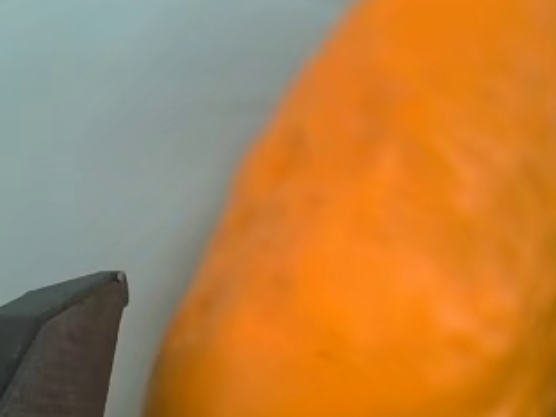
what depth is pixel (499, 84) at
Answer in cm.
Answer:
8.3
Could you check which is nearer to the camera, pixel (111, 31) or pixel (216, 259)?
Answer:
pixel (216, 259)
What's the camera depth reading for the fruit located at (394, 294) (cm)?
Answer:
7.2
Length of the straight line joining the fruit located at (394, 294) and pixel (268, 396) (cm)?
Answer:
1.7
